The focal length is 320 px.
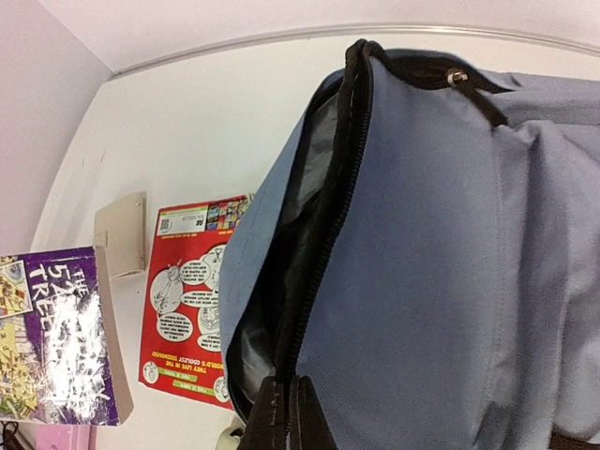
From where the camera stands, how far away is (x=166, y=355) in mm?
284

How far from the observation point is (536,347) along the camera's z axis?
0.559 feet

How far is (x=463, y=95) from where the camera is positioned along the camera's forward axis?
0.803ft

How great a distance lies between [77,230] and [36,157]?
225 mm

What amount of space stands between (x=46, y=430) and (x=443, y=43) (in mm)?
711

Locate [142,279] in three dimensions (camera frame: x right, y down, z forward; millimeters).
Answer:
(-175, 63, 345)

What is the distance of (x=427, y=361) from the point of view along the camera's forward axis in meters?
0.19

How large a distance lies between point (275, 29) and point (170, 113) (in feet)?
0.69

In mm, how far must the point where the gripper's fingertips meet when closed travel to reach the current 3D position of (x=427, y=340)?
141

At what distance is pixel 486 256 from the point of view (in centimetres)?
20.6

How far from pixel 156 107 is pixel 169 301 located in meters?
0.32

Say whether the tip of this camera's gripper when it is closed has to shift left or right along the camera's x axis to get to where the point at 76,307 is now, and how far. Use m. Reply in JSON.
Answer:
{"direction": "left", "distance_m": 0.156}

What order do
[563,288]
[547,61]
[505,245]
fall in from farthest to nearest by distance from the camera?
1. [547,61]
2. [505,245]
3. [563,288]

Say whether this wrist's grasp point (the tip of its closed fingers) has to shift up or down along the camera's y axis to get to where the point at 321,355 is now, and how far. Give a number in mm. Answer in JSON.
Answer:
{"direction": "down", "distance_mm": 34}

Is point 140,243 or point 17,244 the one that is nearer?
point 140,243

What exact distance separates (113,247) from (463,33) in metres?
0.52

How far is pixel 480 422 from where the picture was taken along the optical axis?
17.2 centimetres

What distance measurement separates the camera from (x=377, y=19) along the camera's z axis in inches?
15.05

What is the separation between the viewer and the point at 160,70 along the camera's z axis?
0.50 m

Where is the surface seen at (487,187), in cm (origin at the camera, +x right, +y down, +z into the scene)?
(15.1, -2.9, 22.0)

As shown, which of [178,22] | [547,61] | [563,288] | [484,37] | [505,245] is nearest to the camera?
[563,288]

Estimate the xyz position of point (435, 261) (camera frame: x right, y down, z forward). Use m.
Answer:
(0.101, 0.026, 0.214)

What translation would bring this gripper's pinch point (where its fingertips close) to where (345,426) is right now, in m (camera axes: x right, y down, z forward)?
(0.032, 0.081, 0.089)

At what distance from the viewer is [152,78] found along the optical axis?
0.50 m

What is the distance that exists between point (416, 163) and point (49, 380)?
322mm

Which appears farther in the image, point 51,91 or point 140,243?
point 51,91
